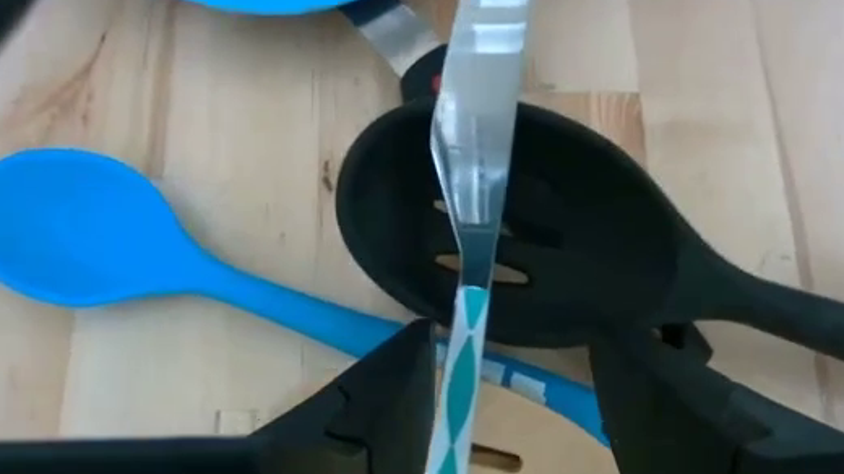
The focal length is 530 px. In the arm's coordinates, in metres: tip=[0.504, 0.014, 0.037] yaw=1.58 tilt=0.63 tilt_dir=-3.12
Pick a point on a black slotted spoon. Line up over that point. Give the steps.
Black slotted spoon: pixel (515, 254)
Going straight down, the gripper lands at: (512, 352)
Offset right in the picture ≈ 0.001 m
Offset up in the picture ≈ 0.025 m
Picture right, in the arm's axes = (cos(yaw), sin(yaw)) = (cos(1.58), sin(1.58)) = (-0.009, 1.000)
Picture up, in the arm's axes = (-sin(yaw), cos(yaw)) = (-1.000, -0.009)
Move = offset right × picture right + offset up × picture up = 0.001 × (-0.009, 1.000) + 0.025 × (-1.000, -0.009) = (-0.025, 0.001) m
Target = tip + move = (0.504, 0.014) + (-0.025, 0.001) = (0.479, 0.015) m
Length of the move = √((-0.025)² + 0.001²) = 0.025 m
Lined up to begin with (within 0.02 m)? 0.025 ≥ 0.02, so no
